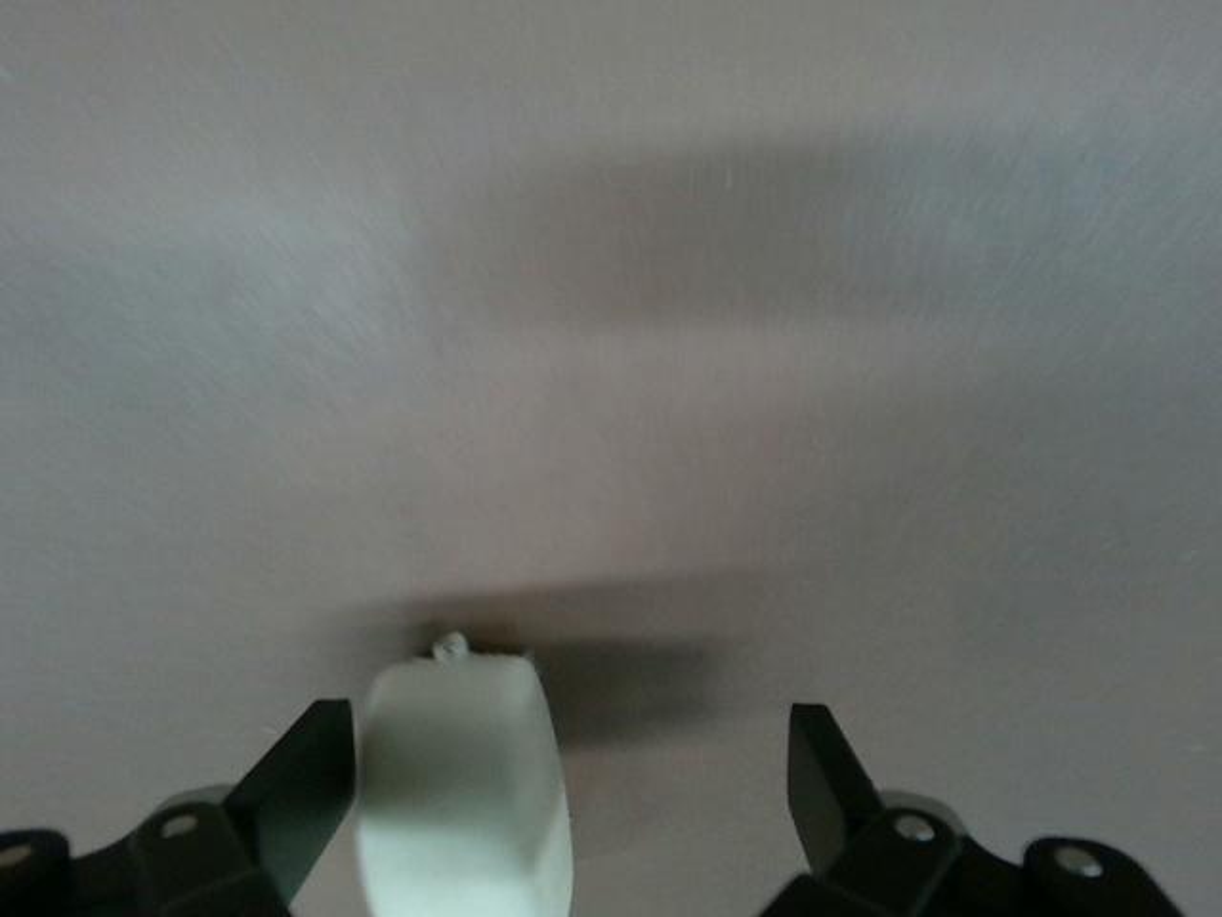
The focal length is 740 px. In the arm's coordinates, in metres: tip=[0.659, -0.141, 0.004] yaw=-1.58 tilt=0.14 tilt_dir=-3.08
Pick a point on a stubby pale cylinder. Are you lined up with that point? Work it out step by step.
Stubby pale cylinder: at (464, 835)
Going straight down, the gripper lands at: (570, 746)
Error right in the image ≈ -0.018 m
Error up in the image ≈ 0.002 m
Image right, in the arm's axes = (cos(yaw), sin(yaw)) = (cos(-1.58), sin(-1.58)) = (-0.009, -1.000)
Image up, in the arm's axes = (-sin(yaw), cos(yaw)) = (1.000, -0.009)
Move = error right × image right + error up × image up = -0.018 × (-0.009, -1.000) + 0.002 × (1.000, -0.009) = (0.002, 0.018) m
Target = tip + move = (0.659, -0.141) + (0.002, 0.018) = (0.661, -0.123) m
Length of the move = √(0.002² + 0.018²) = 0.018 m
Lined up (within 0.02 m)? 0.018 < 0.02, so yes
